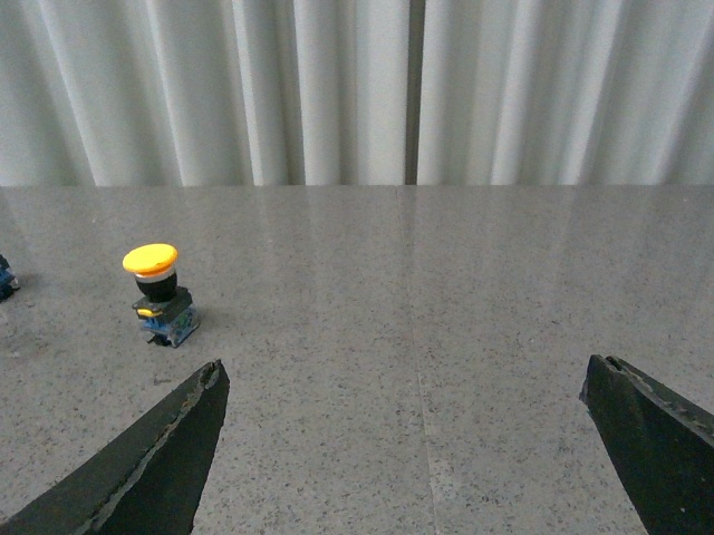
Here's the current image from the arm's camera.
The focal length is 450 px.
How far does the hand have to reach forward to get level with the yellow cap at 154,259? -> Around 211mm
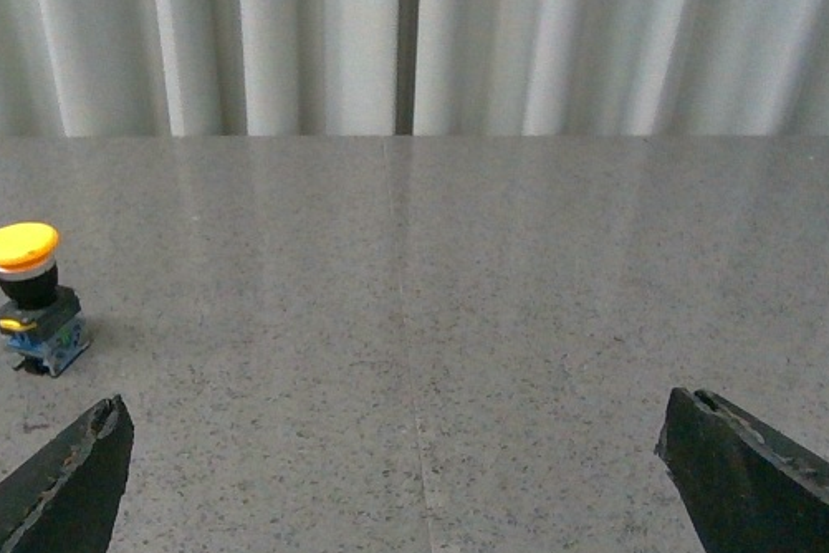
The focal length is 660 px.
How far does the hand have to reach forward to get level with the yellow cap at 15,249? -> Around 208mm
